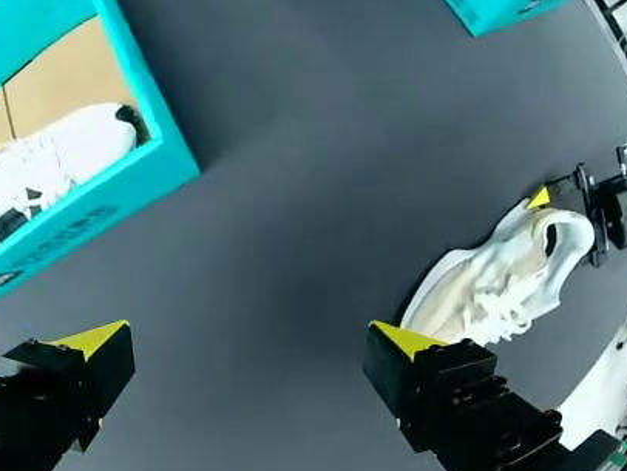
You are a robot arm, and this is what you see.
Depth to pixel column 192, row 431, please.
(A) 0.341 m (B) 0.095 m (C) 0.180 m (D) 0.050 m
Answer:
(A)
Does pixel column 64, row 206 lie farther from the camera than pixel column 468, row 110?
(A) Yes (B) No
Answer:
(B)
please estimate depth for pixel column 196, row 342
(A) 0.201 m (B) 0.119 m (C) 0.071 m (D) 0.338 m
Answer:
(D)
Camera-to-pixel column 101, row 37 range?
(A) 0.445 m (B) 0.198 m (C) 0.132 m (D) 0.297 m
Answer:
(D)
Estimate the distance from the camera to pixel column 213, row 230.
(A) 0.335 m (B) 0.211 m
Answer:
(A)
depth of pixel column 352, row 397
(A) 0.150 m (B) 0.096 m (C) 0.367 m (D) 0.235 m
Answer:
(C)
